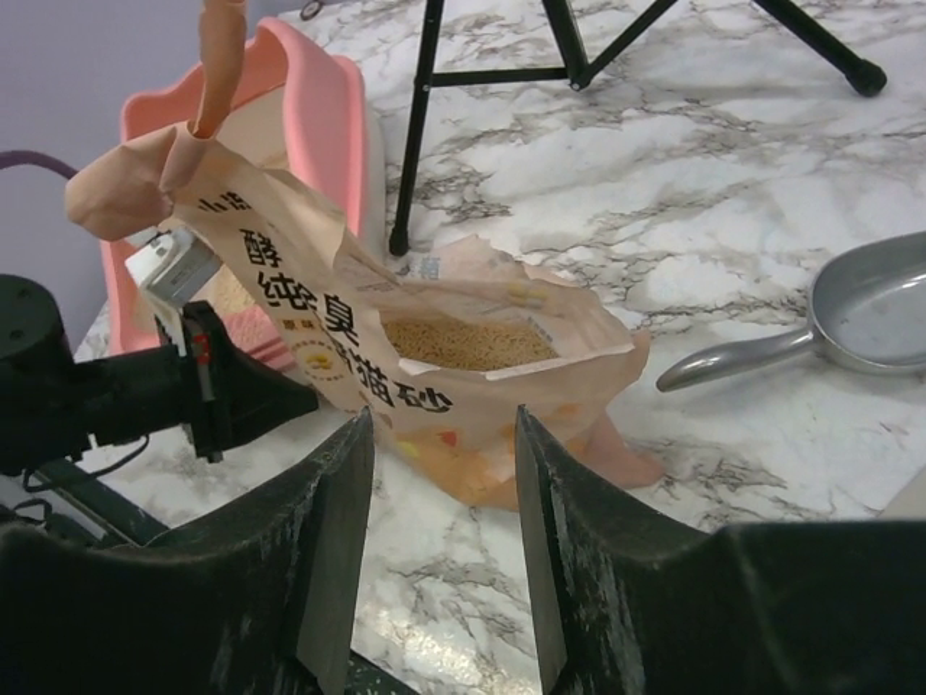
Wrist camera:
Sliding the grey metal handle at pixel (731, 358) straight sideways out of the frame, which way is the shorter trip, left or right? right
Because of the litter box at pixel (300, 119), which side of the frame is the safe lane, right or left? right
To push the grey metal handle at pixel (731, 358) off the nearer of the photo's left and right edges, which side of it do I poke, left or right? left
